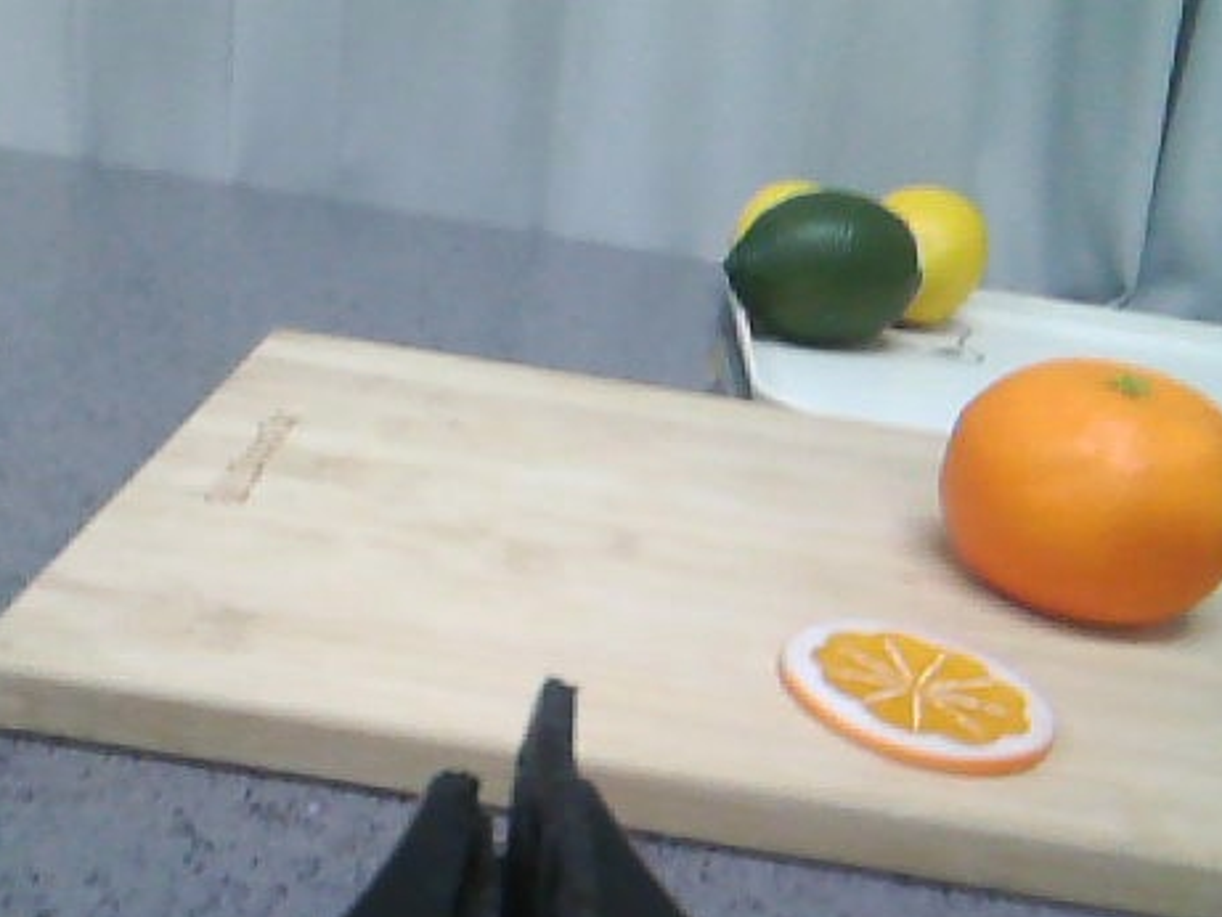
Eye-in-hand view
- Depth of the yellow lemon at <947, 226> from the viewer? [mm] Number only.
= 631
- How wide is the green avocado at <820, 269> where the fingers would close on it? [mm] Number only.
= 78
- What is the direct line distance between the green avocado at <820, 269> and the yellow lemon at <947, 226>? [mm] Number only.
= 100
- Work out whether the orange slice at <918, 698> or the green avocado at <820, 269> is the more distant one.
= green avocado
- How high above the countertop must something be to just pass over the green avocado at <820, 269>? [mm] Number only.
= 60
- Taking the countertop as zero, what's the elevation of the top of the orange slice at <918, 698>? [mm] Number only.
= 20
